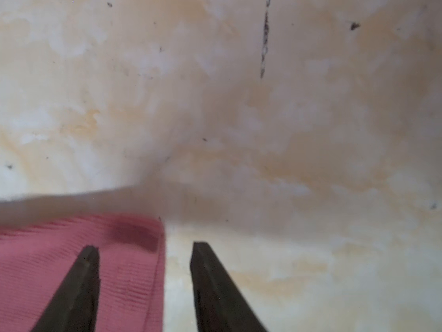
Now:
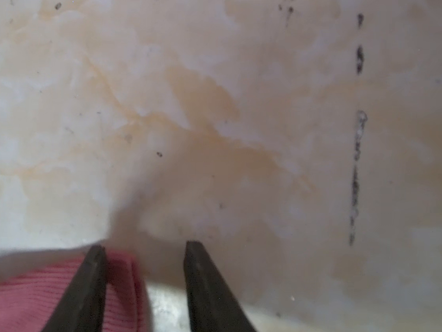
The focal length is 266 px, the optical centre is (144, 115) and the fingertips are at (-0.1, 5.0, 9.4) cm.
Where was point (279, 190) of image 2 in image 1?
[207, 34]
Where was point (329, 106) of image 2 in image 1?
out of view
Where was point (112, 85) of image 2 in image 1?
out of view
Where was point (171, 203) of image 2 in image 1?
[119, 48]
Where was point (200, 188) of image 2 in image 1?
[144, 32]
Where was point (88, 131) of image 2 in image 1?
out of view
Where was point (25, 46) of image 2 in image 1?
out of view
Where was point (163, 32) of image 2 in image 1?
out of view
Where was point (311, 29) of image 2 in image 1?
out of view
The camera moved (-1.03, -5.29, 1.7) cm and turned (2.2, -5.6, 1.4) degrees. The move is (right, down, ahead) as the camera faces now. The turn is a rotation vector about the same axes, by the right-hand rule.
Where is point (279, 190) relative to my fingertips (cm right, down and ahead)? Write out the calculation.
Same point in image 1: (207, 34)
Lens distortion: small
With the camera's turn undone = (207, 34) rotated by (-2.2, 5.6, -1.4) degrees = (232, 41)
Parallax in y = 41 - 190 = -149 px
Pixels from centre = 41 - 115 = -74 px
Depth = (focal length * move down - pixels from centre * move ahead) / parallax = (266 * (-5.29) - (-74) * 1.7) / (-149) = (-1407.14 - (-125.8)) / (-149) = -1281.34 / (-149) = 8.6 cm
Right of the camera = (x - centre x) * depth / focal length = (279 - 144) * 8.6 / 266 = 4.4 cm
Down from the camera = (y - centre y) * depth / focal length = (190 - 115) * 8.6 / 266 = 2.4 cm
From the fingertips = (right, down, depth) - fingertips = (4.4, 2.4, 8.6) - (-0.1, 5.0, 9.4) = (4.5, -2.6, -0.8) cm
Is that point where the fingertips would close? no
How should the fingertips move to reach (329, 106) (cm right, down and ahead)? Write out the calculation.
Same point in image 1: out of view, so can't triangulate
Depth ~ 8.8 cm
Right of the camera = (x - centre x) * depth / focal length = (329 - 144) * 8.8 / 266 = 6.1 cm
Down from the camera = (y - centre y) * depth / focal length = (106 - 115) * 8.8 / 266 = -0.3 cm
From the fingertips = (right, down, depth) - fingertips = (6.1, -0.3, 8.8) - (-0.1, 5.0, 9.4) = (6.2, -5.3, -0.6) cm
Is that point where the fingertips would close? no
